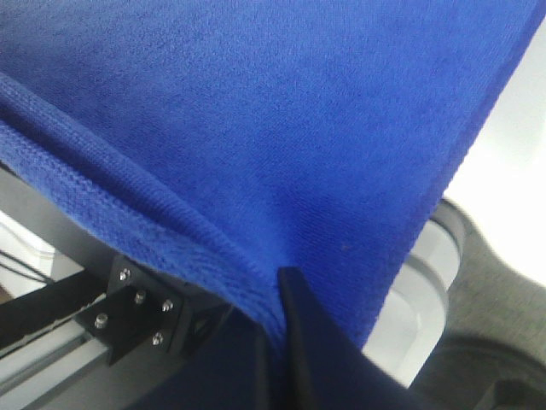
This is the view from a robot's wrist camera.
[request] What's the z-distance of pixel (248, 342) from the camera? Answer in m.
[reply] 0.08
[request] From pixel (248, 342), how far is pixel (495, 157)? Answer in m.
[reply] 0.24
[request] Which sits further from the lens, pixel (496, 215) or pixel (304, 332)?
[reply] pixel (496, 215)
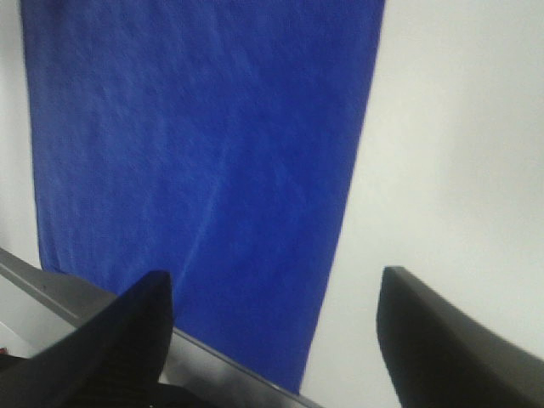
[request] What's the z-distance of pixel (337, 40) from the camera? Answer in m.
[reply] 0.25
[request] From pixel (267, 116), how far is pixel (167, 86)? Answer in m.
[reply] 0.09
[request] Which sits further from the lens, pixel (2, 113) or pixel (447, 245)?
[reply] pixel (2, 113)
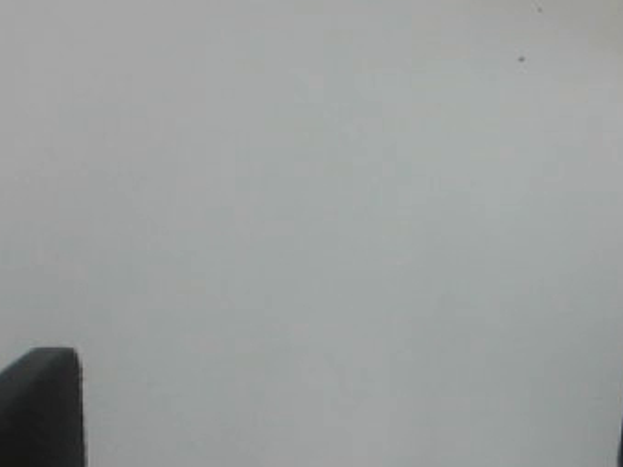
[request] What's the z-distance of pixel (111, 98) from the camera? Answer in m.
[reply] 0.41
[request] From pixel (328, 175), how far is pixel (22, 337)? Answer in m.
[reply] 0.14
[request] Which sits further from the lens, pixel (22, 337) or pixel (272, 35)?
[reply] pixel (272, 35)
